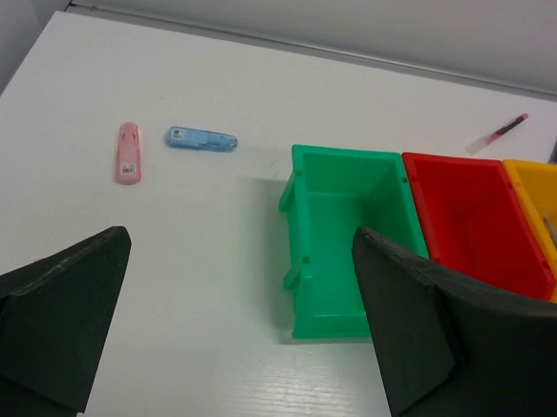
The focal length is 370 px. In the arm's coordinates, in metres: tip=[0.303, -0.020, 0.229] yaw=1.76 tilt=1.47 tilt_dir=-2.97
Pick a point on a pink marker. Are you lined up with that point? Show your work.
Pink marker: at (129, 145)
Spot straight below the gripper: (213, 349)
Error right in the image ≈ -0.110 m
Error up in the image ≈ 0.216 m
Image right, in the arm's axes = (cos(yaw), sin(yaw)) = (cos(1.76), sin(1.76)) = (-0.188, 0.982)
Image up, in the arm's axes = (-sin(yaw), cos(yaw)) = (-0.982, -0.188)
Move = error right × image right + error up × image up = -0.110 × (-0.188, 0.982) + 0.216 × (-0.982, -0.188) = (-0.191, -0.149) m
New position = tip + move = (0.303, -0.020) + (-0.191, -0.149) = (0.112, -0.169) m
Length of the move = √((-0.191)² + (-0.149)²) = 0.242 m
Lined up (within 0.02 m)? 0.242 ≥ 0.02, so no
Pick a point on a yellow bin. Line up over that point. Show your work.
Yellow bin: at (534, 178)
Spot straight below the gripper: (213, 349)
Error right in the image ≈ 0.358 m
Error up in the image ≈ 0.181 m
Image right, in the arm's axes = (cos(yaw), sin(yaw)) = (cos(1.76), sin(1.76)) = (-0.188, 0.982)
Image up, in the arm's axes = (-sin(yaw), cos(yaw)) = (-0.982, -0.188)
Move = error right × image right + error up × image up = 0.358 × (-0.188, 0.982) + 0.181 × (-0.982, -0.188) = (-0.245, 0.318) m
New position = tip + move = (0.303, -0.020) + (-0.245, 0.318) = (0.058, 0.298) m
Length of the move = √((-0.245)² + 0.318²) = 0.401 m
Lined up before the move (within 0.02 m)? 0.401 ≥ 0.02, so no
